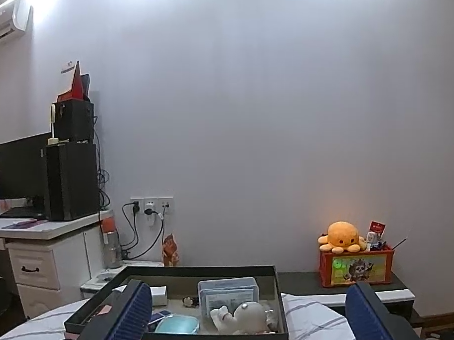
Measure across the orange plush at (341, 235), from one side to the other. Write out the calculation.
Real size ≈ 13.7 cm
Opposite edges: (341, 221), (342, 252)
Size in the image = sqrt((342 - 341)^2 + (252 - 221)^2) = 31 px
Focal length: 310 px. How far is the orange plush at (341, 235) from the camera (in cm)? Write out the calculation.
Depth = focal length * real size / size in the image = 310 * 13.7 / 31 = 137.0 cm
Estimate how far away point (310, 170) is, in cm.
145.9
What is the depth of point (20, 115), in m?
1.58
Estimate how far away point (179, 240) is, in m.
1.56
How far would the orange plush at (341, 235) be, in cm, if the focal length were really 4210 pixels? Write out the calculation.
Depth = focal length * real size / size in the image = 4210 * 13.7 / 31 = 1860.5 cm
